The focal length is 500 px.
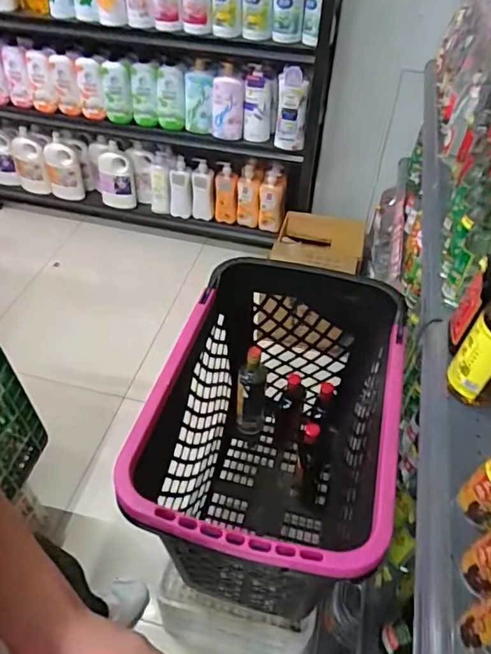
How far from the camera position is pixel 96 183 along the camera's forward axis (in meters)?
2.020

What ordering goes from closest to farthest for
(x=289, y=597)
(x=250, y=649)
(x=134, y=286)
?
(x=289, y=597) < (x=250, y=649) < (x=134, y=286)

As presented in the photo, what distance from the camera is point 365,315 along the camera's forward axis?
0.983m

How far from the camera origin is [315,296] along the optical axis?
3.245 feet

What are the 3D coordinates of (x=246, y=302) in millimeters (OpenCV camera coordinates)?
(2, -52, 1058)

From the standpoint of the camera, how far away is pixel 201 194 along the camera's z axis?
1.888 m

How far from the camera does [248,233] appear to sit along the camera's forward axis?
1.958 metres

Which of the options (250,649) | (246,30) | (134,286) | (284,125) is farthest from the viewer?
(134,286)

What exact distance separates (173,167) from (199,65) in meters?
0.406

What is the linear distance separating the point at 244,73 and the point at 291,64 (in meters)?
0.159

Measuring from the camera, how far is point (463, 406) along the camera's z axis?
0.677m

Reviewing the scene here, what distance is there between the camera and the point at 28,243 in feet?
7.302

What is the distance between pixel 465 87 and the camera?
41.02 inches

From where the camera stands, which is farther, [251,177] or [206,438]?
[251,177]

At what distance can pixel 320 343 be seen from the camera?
1081 mm

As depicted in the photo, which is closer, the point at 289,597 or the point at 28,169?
the point at 289,597

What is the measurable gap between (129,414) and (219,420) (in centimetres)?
56.4

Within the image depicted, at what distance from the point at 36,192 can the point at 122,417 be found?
1.090m

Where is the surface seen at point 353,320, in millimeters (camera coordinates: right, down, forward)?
(218, -12, 1014)

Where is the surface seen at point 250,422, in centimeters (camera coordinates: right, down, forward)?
(1.3, 23.1, 121.4)

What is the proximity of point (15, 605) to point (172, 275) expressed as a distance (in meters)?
1.876

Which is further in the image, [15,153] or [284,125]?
[15,153]

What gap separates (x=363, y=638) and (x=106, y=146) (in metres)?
1.770
